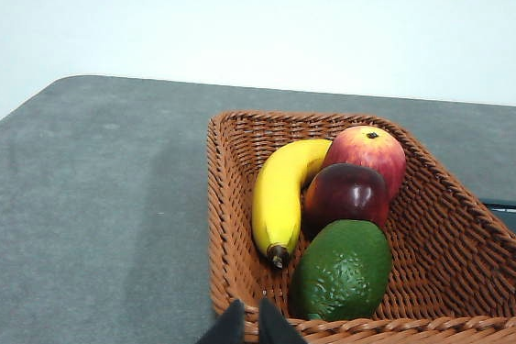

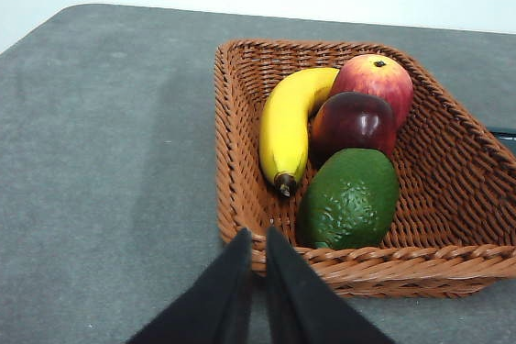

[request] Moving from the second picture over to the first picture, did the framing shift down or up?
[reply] up
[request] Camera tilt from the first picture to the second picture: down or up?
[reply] down
